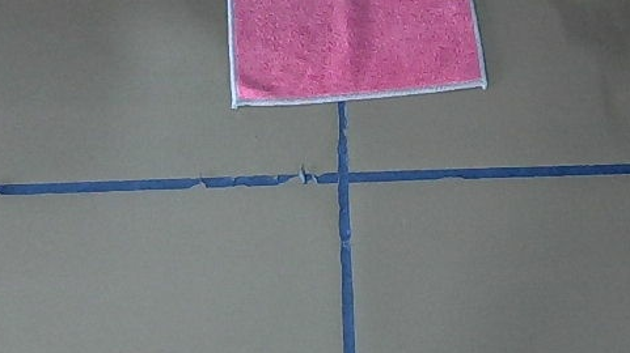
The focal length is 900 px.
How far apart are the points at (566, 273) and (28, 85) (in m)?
0.531
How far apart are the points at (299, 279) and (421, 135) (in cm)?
17.4
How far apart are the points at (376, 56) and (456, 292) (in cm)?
23.9
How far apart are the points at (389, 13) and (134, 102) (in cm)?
26.1
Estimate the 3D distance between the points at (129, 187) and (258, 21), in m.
0.200
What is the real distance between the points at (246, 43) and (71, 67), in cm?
16.8
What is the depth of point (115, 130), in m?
0.848
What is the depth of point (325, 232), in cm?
81.4
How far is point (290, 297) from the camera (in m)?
0.789
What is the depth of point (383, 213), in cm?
82.0
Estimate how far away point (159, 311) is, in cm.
77.8
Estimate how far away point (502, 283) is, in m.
0.804
